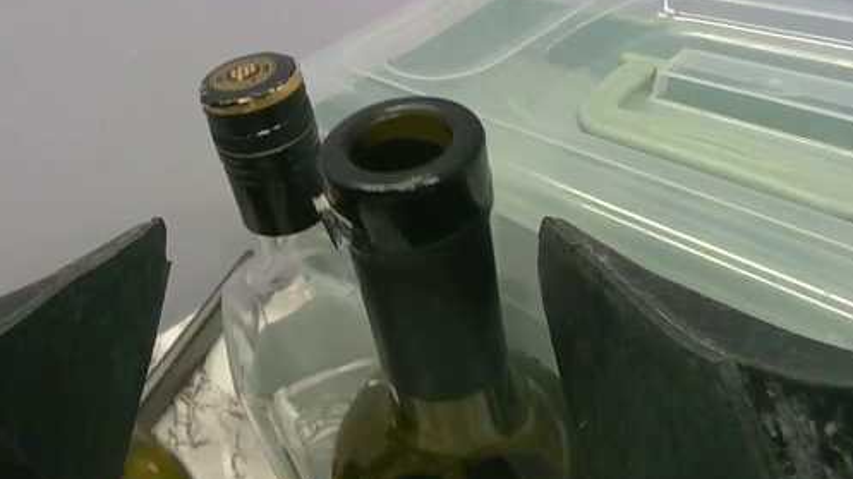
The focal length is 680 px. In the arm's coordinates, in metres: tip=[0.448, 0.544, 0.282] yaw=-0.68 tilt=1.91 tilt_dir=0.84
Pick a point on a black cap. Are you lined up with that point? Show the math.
Black cap: pixel (254, 98)
Going straight down, the gripper lands at: (383, 386)
Offset right in the image ~ -0.022 m
Offset up in the image ~ 0.036 m
Image right, in the arm's axes = (cos(yaw), sin(yaw)) = (cos(-0.68), sin(-0.68)) = (0.778, -0.629)
Image up, in the arm's axes = (-sin(yaw), cos(yaw)) = (0.629, 0.778)
Move = offset right * image right + offset up * image up = -0.022 * (0.778, -0.629) + 0.036 * (0.629, 0.778) = (0.006, 0.042) m
Target = tip + move = (0.448, 0.544) + (0.006, 0.042) = (0.454, 0.586) m
Distance to move = sqrt(0.006**2 + 0.042**2) = 0.042 m
Lined up (within 0.02 m)? 0.042 >= 0.02, so no
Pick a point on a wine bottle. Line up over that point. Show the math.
Wine bottle: pixel (452, 467)
Going straight down, the gripper lands at: (383, 386)
Offset right in the image ~ 0.015 m
Offset up in the image ~ -0.026 m
Image right, in the arm's axes = (cos(yaw), sin(yaw)) = (cos(-0.68), sin(-0.68)) = (0.778, -0.629)
Image up, in the arm's axes = (-sin(yaw), cos(yaw)) = (0.629, 0.778)
Move = offset right * image right + offset up * image up = 0.015 * (0.778, -0.629) + (-0.026) * (0.629, 0.778) = (-0.005, -0.030) m
Target = tip + move = (0.448, 0.544) + (-0.005, -0.030) = (0.443, 0.514) m
Distance to move = sqrt((-0.005)**2 + (-0.030)**2) = 0.030 m
Lined up before moving (within 0.02 m)? 0.030 >= 0.02, so no
